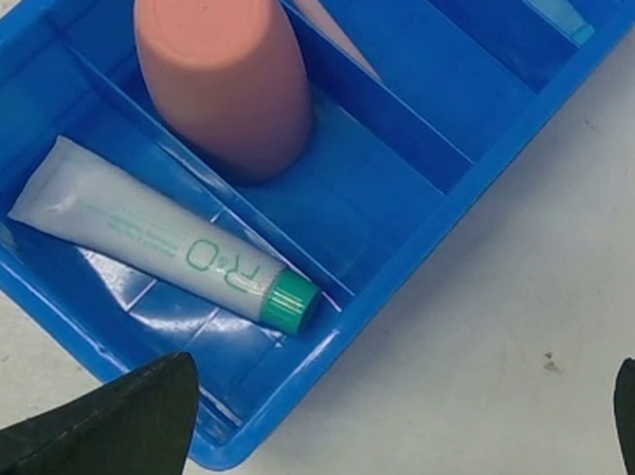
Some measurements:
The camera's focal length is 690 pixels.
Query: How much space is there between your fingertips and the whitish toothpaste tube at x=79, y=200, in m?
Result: about 0.255 meters
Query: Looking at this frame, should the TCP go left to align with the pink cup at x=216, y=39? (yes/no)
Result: yes
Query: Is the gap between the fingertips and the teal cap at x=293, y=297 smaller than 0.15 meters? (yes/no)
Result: no
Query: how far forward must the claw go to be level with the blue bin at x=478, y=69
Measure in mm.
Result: about 263 millimeters
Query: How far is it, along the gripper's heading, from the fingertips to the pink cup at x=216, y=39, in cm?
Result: about 16.2 centimeters
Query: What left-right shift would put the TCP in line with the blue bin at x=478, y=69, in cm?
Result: right: 3.7 centimeters
